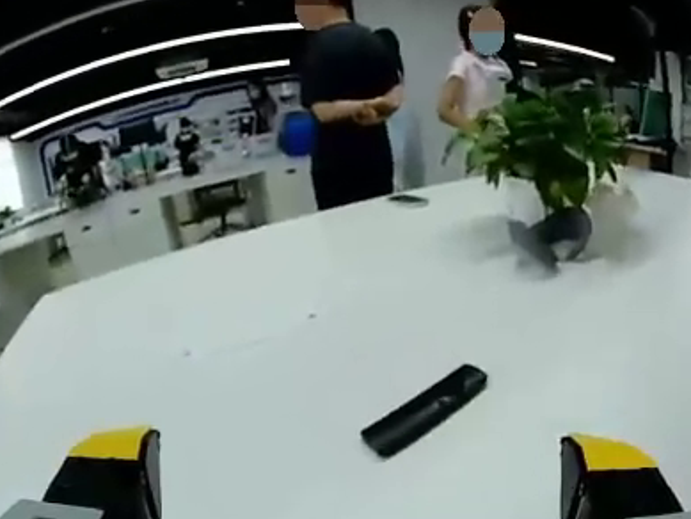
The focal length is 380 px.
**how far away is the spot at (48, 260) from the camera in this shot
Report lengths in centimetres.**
221.4 centimetres

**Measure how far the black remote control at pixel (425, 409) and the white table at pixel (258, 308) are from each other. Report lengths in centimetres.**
36.3 centimetres

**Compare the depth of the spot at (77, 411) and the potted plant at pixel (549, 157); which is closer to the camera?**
the spot at (77, 411)

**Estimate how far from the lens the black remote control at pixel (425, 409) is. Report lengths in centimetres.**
34.6 centimetres

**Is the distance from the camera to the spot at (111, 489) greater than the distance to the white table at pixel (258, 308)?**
no

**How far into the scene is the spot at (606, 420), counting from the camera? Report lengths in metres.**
0.280 metres

